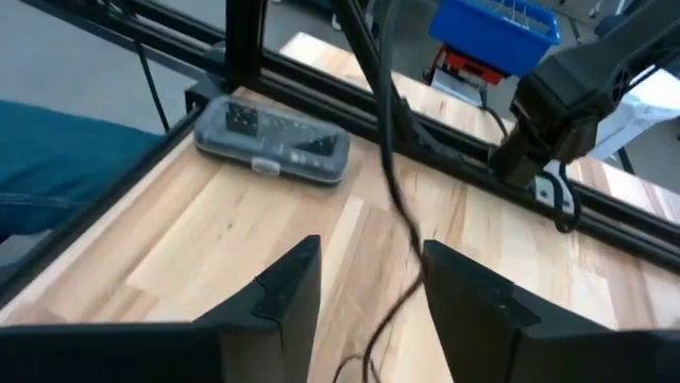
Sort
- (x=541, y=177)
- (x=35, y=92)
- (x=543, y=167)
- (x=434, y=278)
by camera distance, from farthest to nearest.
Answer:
(x=35, y=92) > (x=541, y=177) > (x=543, y=167) > (x=434, y=278)

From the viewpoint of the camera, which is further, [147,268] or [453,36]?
[453,36]

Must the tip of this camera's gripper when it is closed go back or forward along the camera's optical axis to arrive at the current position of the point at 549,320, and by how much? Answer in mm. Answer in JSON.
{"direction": "back", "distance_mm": 50}

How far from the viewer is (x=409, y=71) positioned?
205.4cm

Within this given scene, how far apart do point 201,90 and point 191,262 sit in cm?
21.5

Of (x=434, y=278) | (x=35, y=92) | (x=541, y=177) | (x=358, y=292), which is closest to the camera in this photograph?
(x=434, y=278)

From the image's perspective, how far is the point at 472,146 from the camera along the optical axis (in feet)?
1.469

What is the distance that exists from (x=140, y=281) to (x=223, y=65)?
273 mm

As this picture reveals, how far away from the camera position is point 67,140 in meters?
0.425

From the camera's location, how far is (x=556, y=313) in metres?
0.063

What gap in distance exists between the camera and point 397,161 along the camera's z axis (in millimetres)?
425

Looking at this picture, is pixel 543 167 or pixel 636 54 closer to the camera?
pixel 636 54

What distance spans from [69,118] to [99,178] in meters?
0.119

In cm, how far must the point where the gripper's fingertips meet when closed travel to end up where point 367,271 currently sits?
21.6

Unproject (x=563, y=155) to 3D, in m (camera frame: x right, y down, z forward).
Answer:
(0.237, -0.040, 0.365)

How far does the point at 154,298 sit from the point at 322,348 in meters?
0.133

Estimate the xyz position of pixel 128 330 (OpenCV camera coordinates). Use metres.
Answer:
(-0.022, 0.014, 0.034)

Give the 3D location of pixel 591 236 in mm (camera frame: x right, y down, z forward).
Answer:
(313, 55, 427)

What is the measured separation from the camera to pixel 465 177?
0.426m

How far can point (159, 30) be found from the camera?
1.449ft

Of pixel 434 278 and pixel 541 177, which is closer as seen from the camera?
pixel 434 278

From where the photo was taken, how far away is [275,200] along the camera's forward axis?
341 mm

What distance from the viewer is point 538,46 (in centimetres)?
151.3

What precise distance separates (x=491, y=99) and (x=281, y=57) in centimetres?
190.5

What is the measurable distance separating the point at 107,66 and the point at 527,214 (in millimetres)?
1669

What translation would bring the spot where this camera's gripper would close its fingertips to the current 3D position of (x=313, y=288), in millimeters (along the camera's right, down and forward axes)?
(-18, 6, -20)

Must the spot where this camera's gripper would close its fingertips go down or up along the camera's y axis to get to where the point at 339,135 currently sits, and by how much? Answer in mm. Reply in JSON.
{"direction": "up", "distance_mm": 82}
